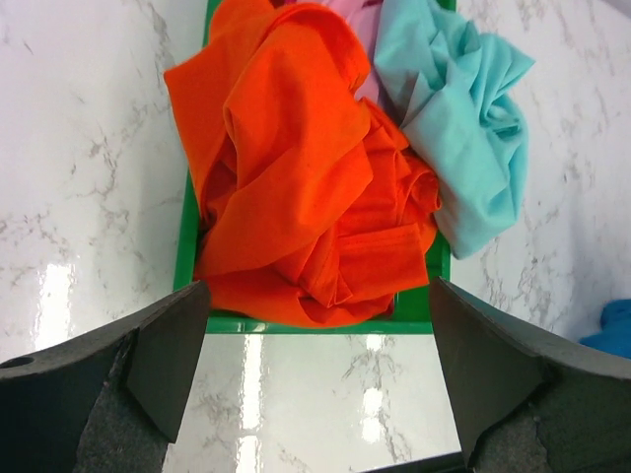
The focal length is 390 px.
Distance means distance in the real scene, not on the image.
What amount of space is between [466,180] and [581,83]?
1.703 feet

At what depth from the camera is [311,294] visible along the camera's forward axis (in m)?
0.27

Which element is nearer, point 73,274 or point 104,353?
point 104,353

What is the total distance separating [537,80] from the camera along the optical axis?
22.18 inches

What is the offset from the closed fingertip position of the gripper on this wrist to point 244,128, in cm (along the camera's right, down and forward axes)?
(-3.9, -7.6, 5.4)

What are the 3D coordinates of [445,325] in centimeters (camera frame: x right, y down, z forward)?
(4.2, 2.9, 12.9)

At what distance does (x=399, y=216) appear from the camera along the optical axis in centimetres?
28.3

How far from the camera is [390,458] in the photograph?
1.296 ft

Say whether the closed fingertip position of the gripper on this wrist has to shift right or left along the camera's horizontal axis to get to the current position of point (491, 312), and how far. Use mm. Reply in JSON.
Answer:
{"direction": "right", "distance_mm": 48}

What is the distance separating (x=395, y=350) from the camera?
40.7 centimetres

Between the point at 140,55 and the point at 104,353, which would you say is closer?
the point at 104,353

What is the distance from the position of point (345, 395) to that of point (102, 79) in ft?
1.14

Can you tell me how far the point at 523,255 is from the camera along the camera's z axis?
1.691 ft

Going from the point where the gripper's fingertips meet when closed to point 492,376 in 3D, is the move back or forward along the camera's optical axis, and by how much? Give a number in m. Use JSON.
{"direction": "back", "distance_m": 0.056}

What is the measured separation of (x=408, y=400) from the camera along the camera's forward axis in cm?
41.0

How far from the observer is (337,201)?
9.19 inches

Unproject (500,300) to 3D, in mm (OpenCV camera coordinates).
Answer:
(228, 79, 488)

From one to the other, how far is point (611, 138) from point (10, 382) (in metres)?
0.83

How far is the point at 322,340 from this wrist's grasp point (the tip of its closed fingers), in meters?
0.23

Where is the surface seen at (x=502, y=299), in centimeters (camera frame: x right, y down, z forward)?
(23.1, 7.8, 49.0)

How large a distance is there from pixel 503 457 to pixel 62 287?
11.66 inches

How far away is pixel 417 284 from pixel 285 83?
16.1 centimetres

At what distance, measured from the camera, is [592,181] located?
609 millimetres

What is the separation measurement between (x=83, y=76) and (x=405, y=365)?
395 millimetres

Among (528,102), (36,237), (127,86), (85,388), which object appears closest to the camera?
(85,388)

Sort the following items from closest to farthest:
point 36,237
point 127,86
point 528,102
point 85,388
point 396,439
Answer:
point 85,388 → point 36,237 → point 127,86 → point 396,439 → point 528,102
